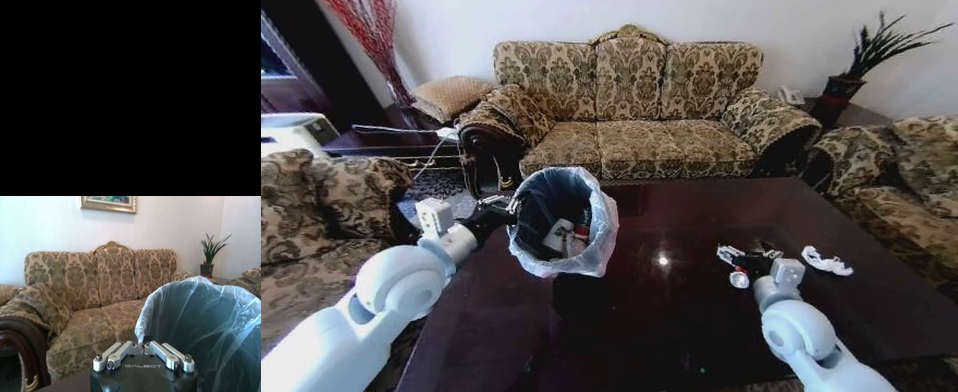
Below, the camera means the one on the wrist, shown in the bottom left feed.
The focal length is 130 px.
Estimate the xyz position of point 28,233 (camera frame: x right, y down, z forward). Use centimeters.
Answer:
(-122.5, -53.7, 157.4)

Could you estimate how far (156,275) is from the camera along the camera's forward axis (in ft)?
6.596

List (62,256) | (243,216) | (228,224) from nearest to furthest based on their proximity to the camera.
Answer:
(62,256) < (243,216) < (228,224)

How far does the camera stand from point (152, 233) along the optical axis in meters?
2.283

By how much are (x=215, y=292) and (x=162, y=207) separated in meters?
2.367

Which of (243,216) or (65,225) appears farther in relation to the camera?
(243,216)

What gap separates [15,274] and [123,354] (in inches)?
78.45

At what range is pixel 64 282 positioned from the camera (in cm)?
150.8

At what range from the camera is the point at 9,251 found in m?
1.521

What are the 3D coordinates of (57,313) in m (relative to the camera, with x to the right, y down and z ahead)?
(-0.651, 0.128, 1.163)

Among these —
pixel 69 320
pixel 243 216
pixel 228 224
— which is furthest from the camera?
pixel 228 224

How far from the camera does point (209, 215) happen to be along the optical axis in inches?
110.32

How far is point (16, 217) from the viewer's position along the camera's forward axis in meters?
1.505

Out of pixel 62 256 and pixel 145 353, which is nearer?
pixel 145 353

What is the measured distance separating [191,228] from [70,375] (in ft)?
8.982

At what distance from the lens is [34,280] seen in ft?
4.559

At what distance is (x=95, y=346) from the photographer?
1.107m

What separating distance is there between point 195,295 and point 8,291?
66.39 inches

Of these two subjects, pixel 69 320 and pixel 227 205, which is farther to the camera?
pixel 227 205

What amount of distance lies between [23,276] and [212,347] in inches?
79.10

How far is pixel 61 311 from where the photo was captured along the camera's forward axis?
4.023 ft

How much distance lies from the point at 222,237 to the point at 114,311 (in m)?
2.953

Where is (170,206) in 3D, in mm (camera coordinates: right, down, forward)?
(708, -1177, 2365)
